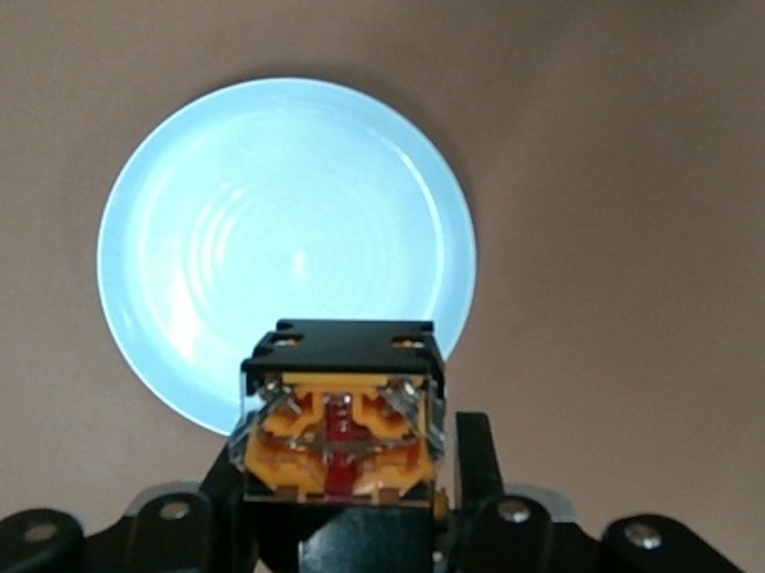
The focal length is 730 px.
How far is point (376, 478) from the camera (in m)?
0.121
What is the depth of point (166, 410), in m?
0.382
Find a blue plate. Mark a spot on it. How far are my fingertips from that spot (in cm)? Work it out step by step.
Where the fingertips would meet: pixel (362, 476), depth ≈ 16.4 cm
Blue plate: pixel (286, 198), depth ≈ 36.9 cm
Ahead = object depth - fingertip depth = 36.9 - 16.4 = 20.5 cm
Right of the fingertips ≈ -5.1 cm
Down from the fingertips ≈ -6.4 cm
Distance = sqrt(ahead^2 + right^2 + down^2) = sqrt(20.5^2 + (-5.1)^2 + (-6.4)^2) = 22.1 cm
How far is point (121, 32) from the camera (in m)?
0.355
